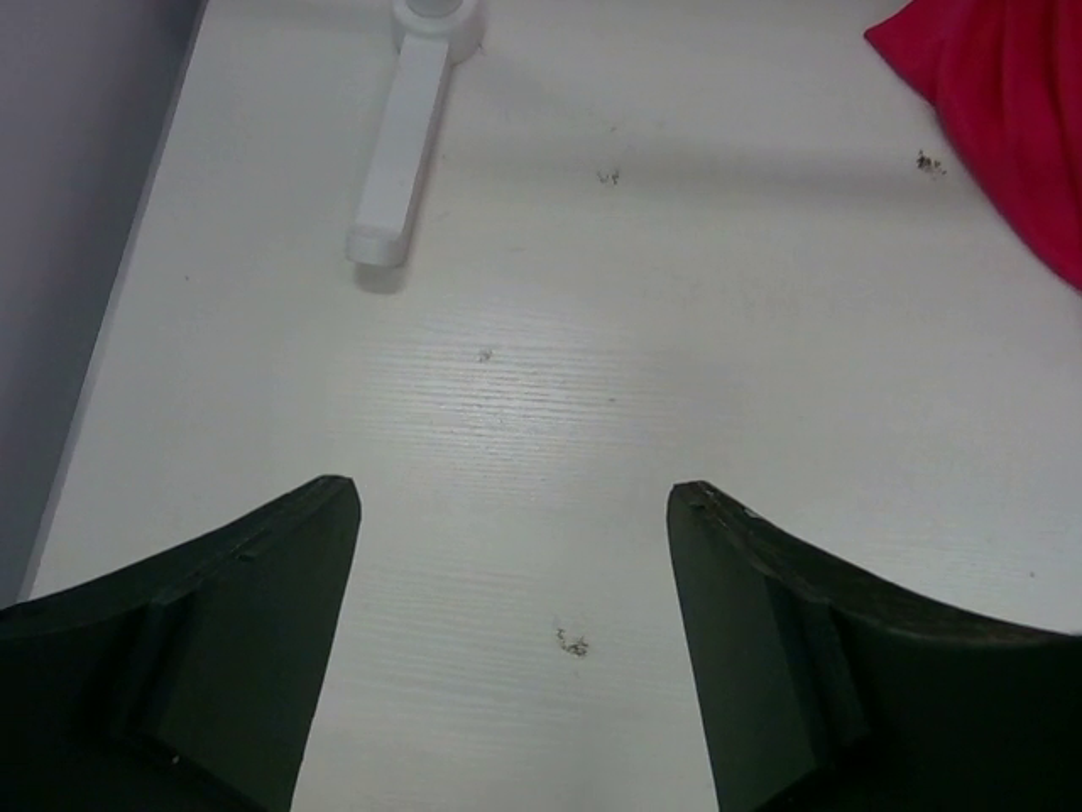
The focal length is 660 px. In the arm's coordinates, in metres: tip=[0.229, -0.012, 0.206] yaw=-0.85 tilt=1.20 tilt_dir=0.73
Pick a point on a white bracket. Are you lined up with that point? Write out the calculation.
White bracket: pixel (437, 32)
Spot straight below the gripper: (527, 570)
Error right in the image: about -0.060 m
Error up in the image: about 0.320 m
Image right, in the arm's axes = (cos(yaw), sin(yaw)) = (cos(-0.85), sin(-0.85)) = (0.660, -0.751)
Image up, in the arm's axes = (-sin(yaw), cos(yaw)) = (0.751, 0.660)
Move = error right * image right + error up * image up = -0.060 * (0.660, -0.751) + 0.320 * (0.751, 0.660) = (0.201, 0.256) m
Target = tip + move = (0.229, -0.012) + (0.201, 0.256) = (0.430, 0.244) m
Distance to move = sqrt(0.201^2 + 0.256^2) = 0.325 m
Lined up (within 0.02 m)? 0.325 >= 0.02, so no
